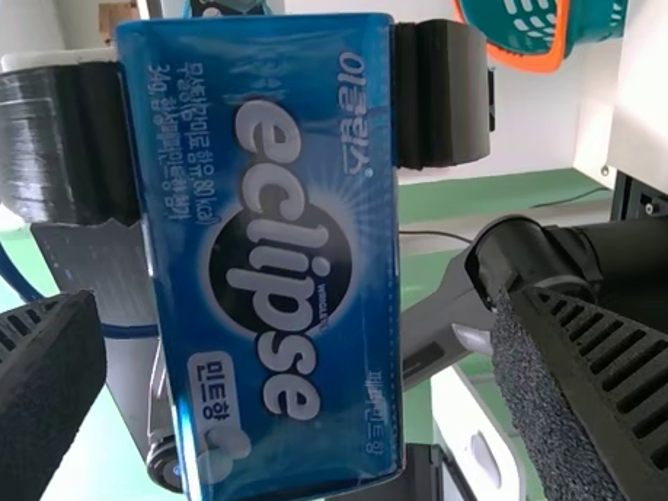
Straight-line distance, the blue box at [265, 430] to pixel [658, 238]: 40.7 centimetres.
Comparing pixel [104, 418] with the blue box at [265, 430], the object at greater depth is pixel [104, 418].
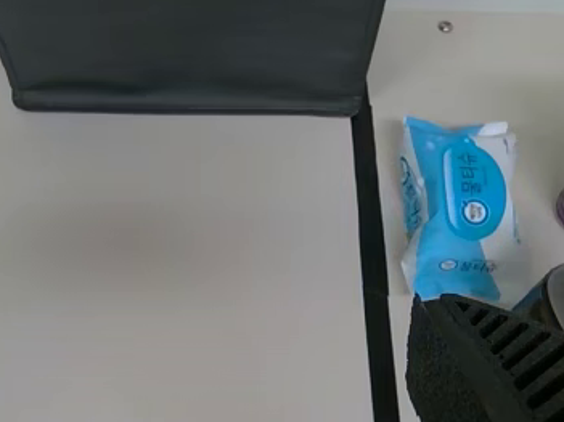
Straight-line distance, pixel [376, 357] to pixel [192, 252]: 15.8 centimetres.
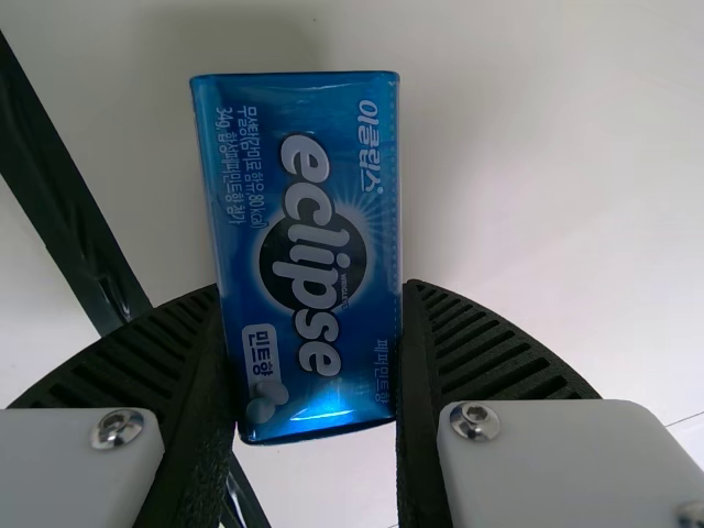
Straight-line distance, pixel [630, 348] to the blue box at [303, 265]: 14.2 centimetres.
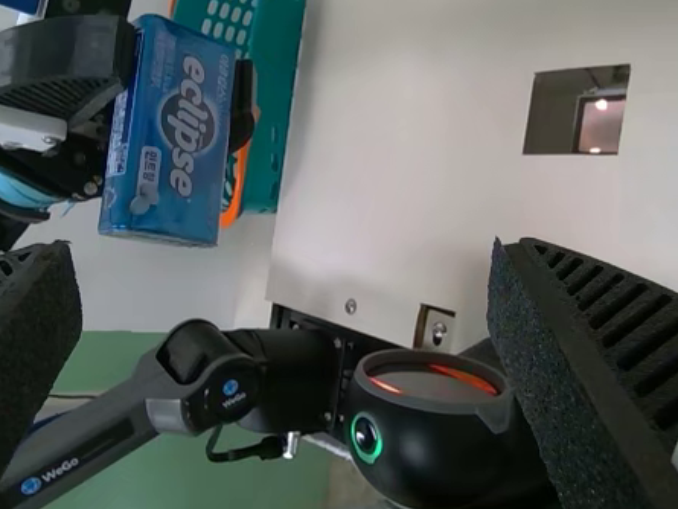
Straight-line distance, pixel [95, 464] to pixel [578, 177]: 42.6 centimetres.
